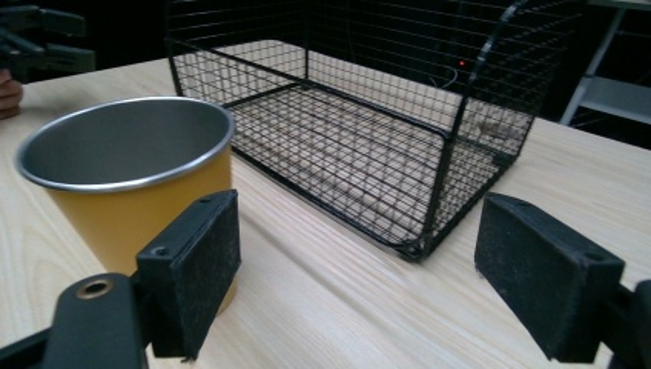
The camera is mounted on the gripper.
In terms of distance to the camera, which is greater: pixel column 602, row 286 or pixel column 126, row 260?
Answer: Pixel column 126, row 260.
What's the distance from my viewpoint to pixel column 269, row 74?
Answer: 55.2 cm.
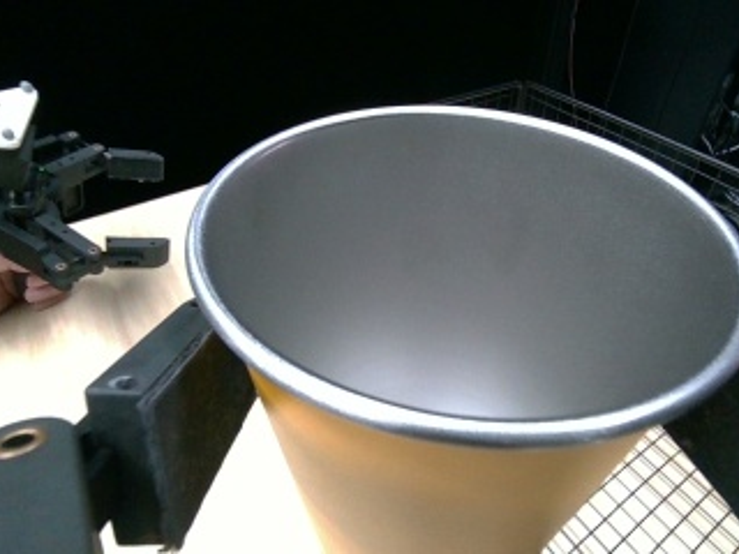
In terms of distance to the camera, which is greater: pixel column 19, row 250 or pixel column 684, row 121?
Answer: Pixel column 684, row 121.
What's the distance from my viewpoint to pixel column 56, row 243?
Answer: 34.3 cm.
